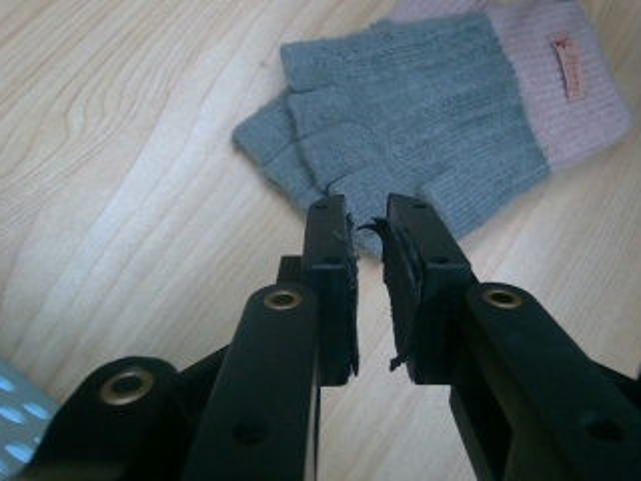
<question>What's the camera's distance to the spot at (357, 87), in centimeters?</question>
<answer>20.7 cm</answer>
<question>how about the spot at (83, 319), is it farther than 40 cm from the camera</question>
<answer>no</answer>
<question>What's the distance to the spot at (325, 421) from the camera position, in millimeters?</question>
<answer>173 mm</answer>
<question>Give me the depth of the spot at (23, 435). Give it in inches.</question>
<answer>4.8 in</answer>
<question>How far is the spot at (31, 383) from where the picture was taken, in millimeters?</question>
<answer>161 mm</answer>
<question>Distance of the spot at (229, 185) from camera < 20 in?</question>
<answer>yes</answer>
